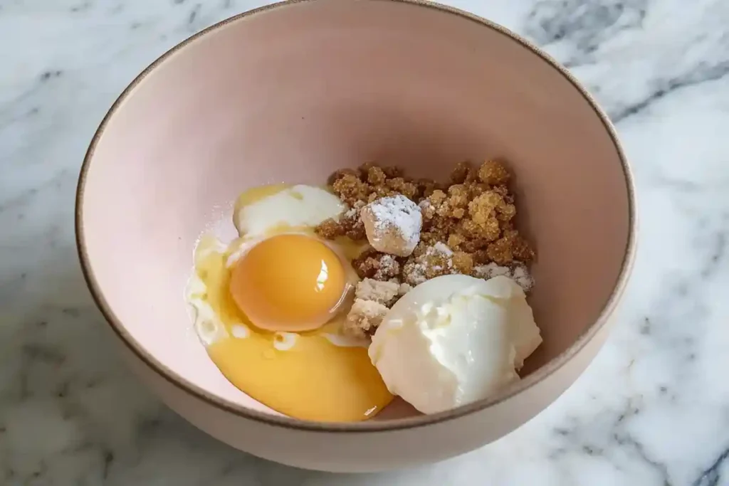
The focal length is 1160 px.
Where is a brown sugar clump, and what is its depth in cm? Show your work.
Pixel: (443, 227)
Endpoints: (320, 235), (513, 220)
Span in the image = sqrt((513 - 320)^2 + (235 - 220)^2) = 194 px
Actual span ≈ 6.6 cm
Distance from the camera = focal length * actual span / span in the image = 1160 * 6.6 / 194 = 39.5 cm
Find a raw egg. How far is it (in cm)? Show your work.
Pixel: (285, 308)
Endpoints: (243, 194), (324, 420)
Span in the image = sqrt((324 - 243)^2 + (420 - 194)^2) = 240 px
Actual span ≈ 7.9 cm
Distance from the camera = focal length * actual span / span in the image = 1160 * 7.9 / 240 = 38.2 cm
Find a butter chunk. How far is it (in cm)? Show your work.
Pixel: (393, 224)
Endpoints: (371, 202), (414, 248)
Span in the image = sqrt((414 - 371)^2 + (248 - 202)^2) = 63 px
Actual span ≈ 2.1 cm
Distance from the camera = focal length * actual span / span in the image = 1160 * 2.1 / 63 = 38.7 cm
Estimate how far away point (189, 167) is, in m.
0.391
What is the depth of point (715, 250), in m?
0.400
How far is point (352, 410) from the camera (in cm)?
36.0
